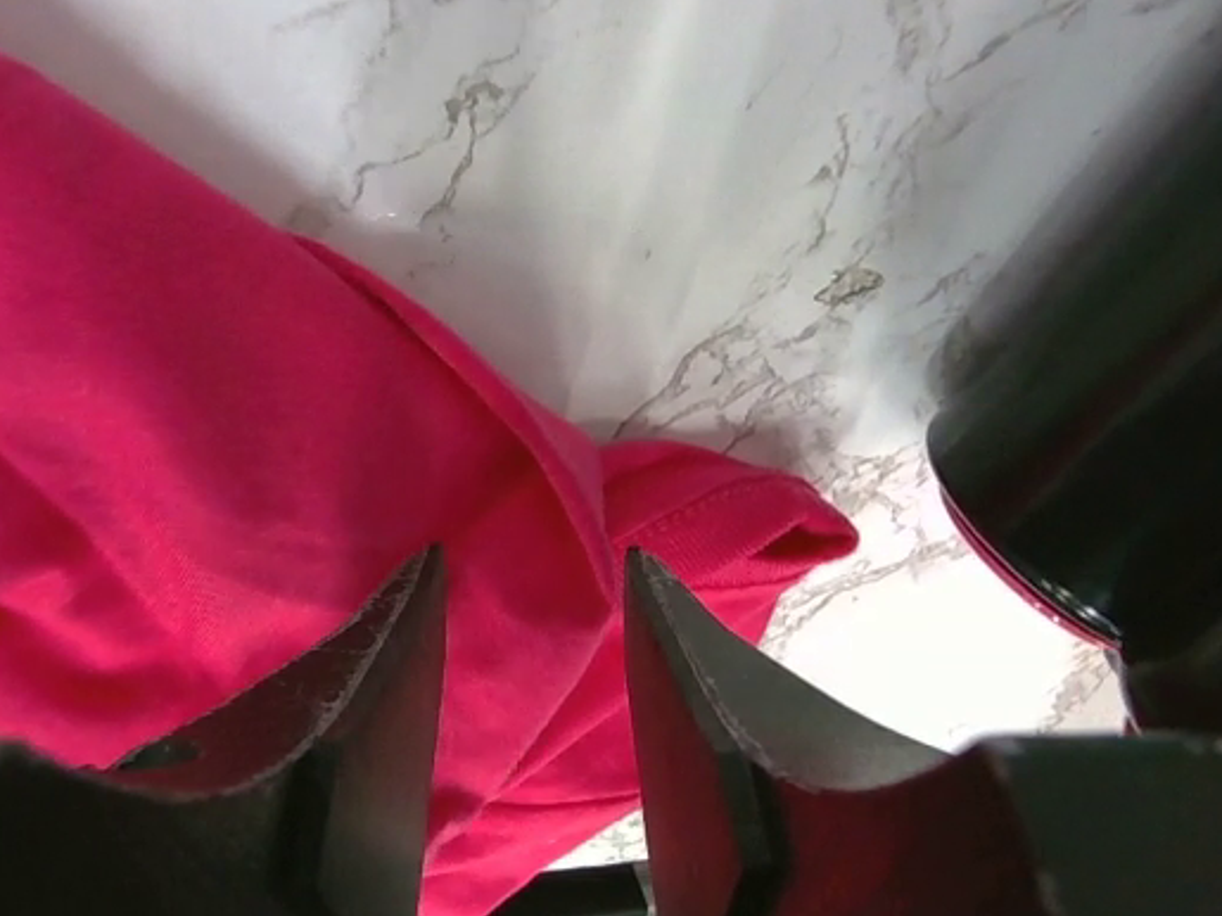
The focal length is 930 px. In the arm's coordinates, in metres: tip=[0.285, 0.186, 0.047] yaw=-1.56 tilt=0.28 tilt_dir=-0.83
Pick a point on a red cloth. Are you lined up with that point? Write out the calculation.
Red cloth: at (117, 435)
Where the gripper would land: (504, 476)
Gap right in the picture: about -0.060 m
Gap up in the picture: about 0.023 m
Picture right, in the arm's axes = (cos(yaw), sin(yaw)) = (cos(-1.56), sin(-1.56)) = (0.011, -1.000)
Picture up, in the arm's axes = (-sin(yaw), cos(yaw)) = (1.000, 0.011)
Move = gap right * picture right + gap up * picture up = -0.060 * (0.011, -1.000) + 0.023 * (1.000, 0.011) = (0.022, 0.060) m
Goal = tip + move = (0.285, 0.186) + (0.022, 0.060) = (0.307, 0.246) m
Distance to move = sqrt(0.022^2 + 0.060^2) = 0.064 m
Lined up (within 0.02 m)? 0.064 >= 0.02, so no
